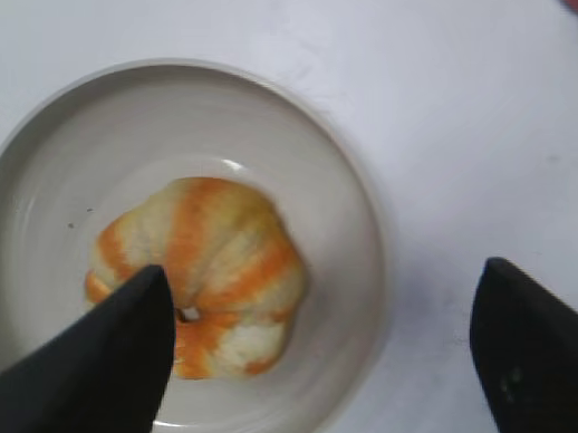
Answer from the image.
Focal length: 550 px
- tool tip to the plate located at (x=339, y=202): 16 cm
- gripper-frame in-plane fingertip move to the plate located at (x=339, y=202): right by 1 cm; down by 5 cm
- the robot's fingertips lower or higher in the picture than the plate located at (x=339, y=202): lower
